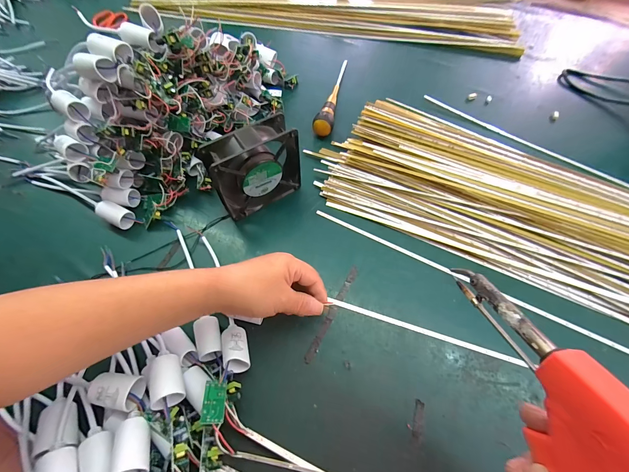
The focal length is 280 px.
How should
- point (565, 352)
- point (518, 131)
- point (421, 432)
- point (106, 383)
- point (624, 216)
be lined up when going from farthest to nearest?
point (518, 131) → point (624, 216) → point (421, 432) → point (106, 383) → point (565, 352)

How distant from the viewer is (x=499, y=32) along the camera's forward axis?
0.679 meters

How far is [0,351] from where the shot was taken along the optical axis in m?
0.208

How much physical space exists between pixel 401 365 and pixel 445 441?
8.1cm

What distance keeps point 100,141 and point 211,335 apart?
31.6cm

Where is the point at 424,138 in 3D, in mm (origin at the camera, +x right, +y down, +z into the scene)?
(177, -157, 452)

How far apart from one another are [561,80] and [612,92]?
99 millimetres

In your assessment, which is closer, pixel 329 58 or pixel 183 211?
pixel 183 211

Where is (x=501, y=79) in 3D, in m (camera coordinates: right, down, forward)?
(0.401, -0.335, 0.603)

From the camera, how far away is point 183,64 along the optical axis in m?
0.405

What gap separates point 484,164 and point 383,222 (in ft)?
0.575

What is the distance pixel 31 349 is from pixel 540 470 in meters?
0.362

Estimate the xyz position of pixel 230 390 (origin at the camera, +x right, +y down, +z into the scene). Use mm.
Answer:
(-88, 162, 295)

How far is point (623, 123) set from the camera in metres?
0.543

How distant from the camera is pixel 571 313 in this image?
0.362m

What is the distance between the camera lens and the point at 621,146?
0.529 m

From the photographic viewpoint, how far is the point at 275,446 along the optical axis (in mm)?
280

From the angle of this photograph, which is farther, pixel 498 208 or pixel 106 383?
pixel 498 208

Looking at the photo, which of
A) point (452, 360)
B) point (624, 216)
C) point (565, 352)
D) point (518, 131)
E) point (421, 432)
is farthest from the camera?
point (518, 131)

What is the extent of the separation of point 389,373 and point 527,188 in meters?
0.322

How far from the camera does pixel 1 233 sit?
1.365 feet

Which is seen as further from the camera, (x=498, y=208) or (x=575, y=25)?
(x=575, y=25)

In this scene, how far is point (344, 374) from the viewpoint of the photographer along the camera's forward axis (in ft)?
1.063
